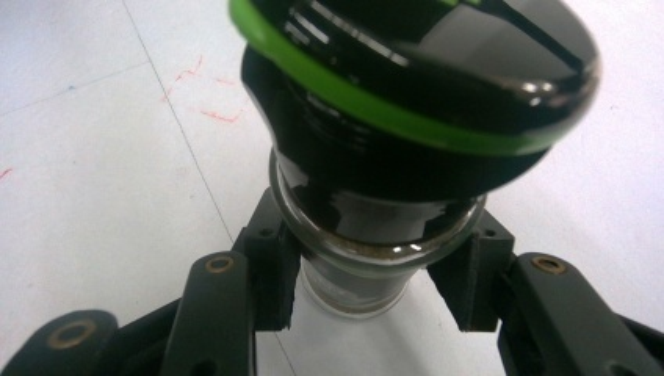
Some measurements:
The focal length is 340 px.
Query: From the camera's viewpoint, is the spot at x=310, y=318 closer in than the spot at x=212, y=118?
Result: Yep
Query: How far does the camera sit from the spot at x=235, y=213?
Result: 146 millimetres
Query: For this image, determine the depth of the spot at x=99, y=229.
Result: 143 millimetres
Query: The spot at x=339, y=345 is how far from the camera?
Result: 122 millimetres
Query: How far away does the spot at x=35, y=60 sit from the point where this was shot?
Result: 188 millimetres
Query: What depth would a depth sensor at the camera report for the spot at x=622, y=243?
Result: 139 millimetres
